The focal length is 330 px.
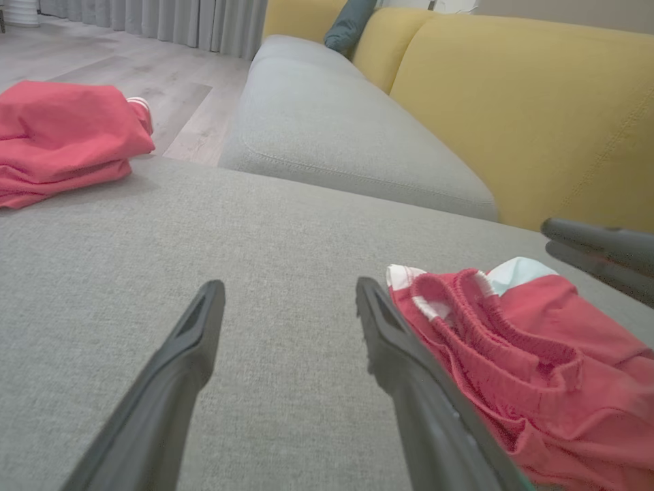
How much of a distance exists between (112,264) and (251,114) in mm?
572

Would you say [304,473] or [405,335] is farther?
[304,473]

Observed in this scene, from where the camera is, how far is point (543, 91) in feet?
2.377

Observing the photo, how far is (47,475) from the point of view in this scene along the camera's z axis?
12.0 cm

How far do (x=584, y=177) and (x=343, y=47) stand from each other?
1.972m

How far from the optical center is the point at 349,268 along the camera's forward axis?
0.285 meters

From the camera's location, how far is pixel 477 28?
40.39 inches

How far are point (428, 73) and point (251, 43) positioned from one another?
8.904 feet

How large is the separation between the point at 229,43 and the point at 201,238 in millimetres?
3696

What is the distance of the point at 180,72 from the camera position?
2236 millimetres

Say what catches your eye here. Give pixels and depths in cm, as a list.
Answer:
- yellow backrest (533,116): 73.5 cm
- garment (567,382): 19.8 cm
- grey sofa seat (343,137): 66.9 cm

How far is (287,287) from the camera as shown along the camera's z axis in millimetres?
245

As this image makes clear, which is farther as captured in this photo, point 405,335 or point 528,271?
point 528,271

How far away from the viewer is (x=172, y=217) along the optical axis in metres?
0.279

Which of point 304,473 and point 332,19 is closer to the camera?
point 304,473

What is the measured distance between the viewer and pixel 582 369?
0.708ft

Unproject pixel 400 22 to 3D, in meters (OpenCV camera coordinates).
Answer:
(0.338, -1.028, 1.599)

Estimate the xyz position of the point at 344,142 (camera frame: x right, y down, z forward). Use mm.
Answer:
(32, -197, 657)
